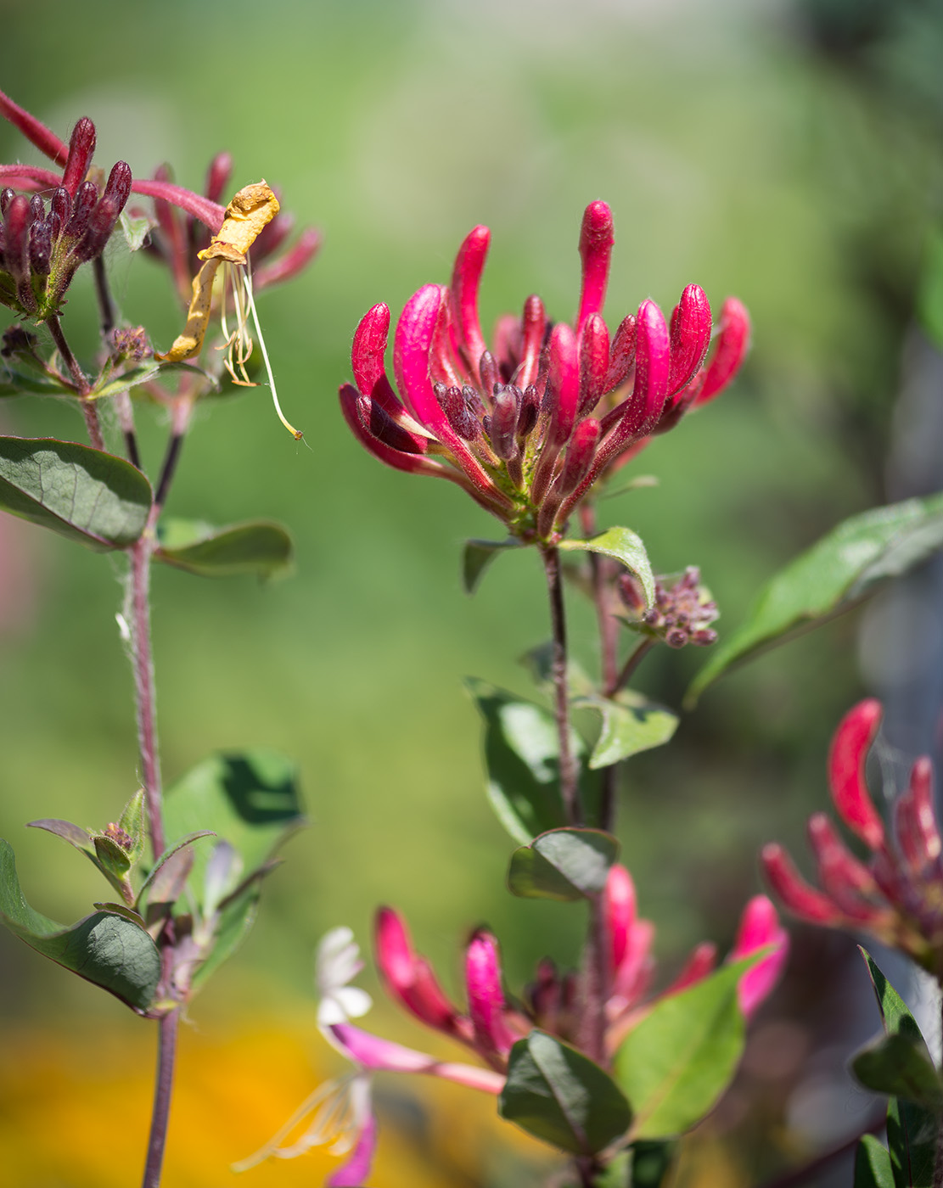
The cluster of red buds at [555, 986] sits 10.6 inches from the camera.
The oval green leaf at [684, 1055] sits 9.7 inches from the camera.
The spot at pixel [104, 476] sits 8.9 inches from the camera.
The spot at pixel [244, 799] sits 10.5 inches from the camera.
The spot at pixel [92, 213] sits 8.5 inches from the camera.
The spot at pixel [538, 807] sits 9.9 inches from the camera.
